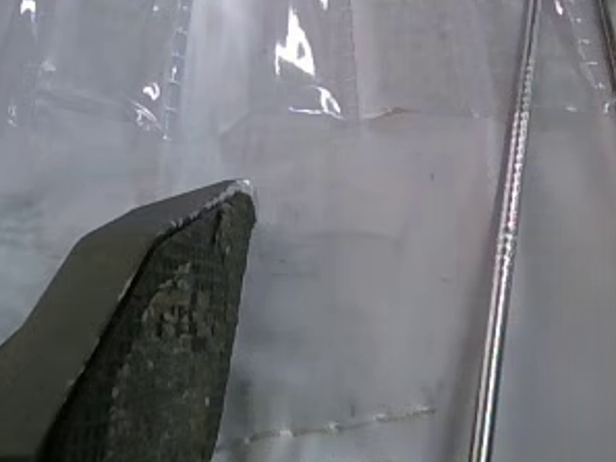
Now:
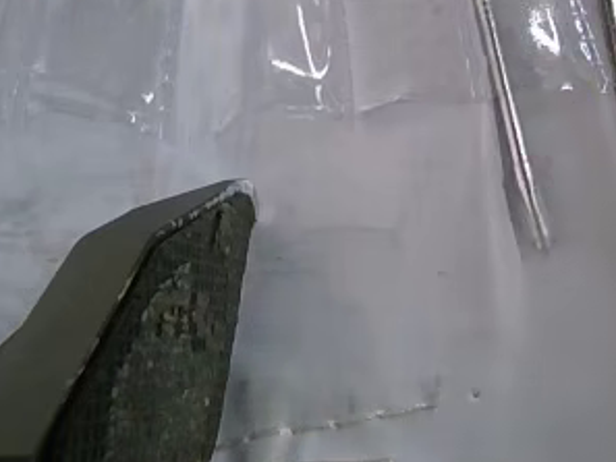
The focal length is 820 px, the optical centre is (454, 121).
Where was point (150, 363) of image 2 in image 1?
on the gripper
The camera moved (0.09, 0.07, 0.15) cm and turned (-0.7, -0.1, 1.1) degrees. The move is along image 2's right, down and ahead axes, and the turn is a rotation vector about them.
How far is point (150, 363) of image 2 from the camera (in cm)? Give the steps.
In image 1: it moves with the camera, so can't triangulate
Depth by eye ≈ 6.8 cm
